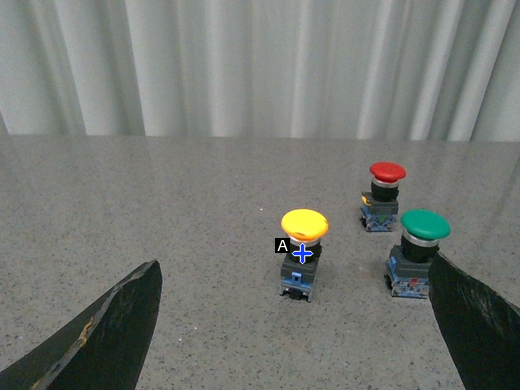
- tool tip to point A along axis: 0.128 metres
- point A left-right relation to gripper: Right
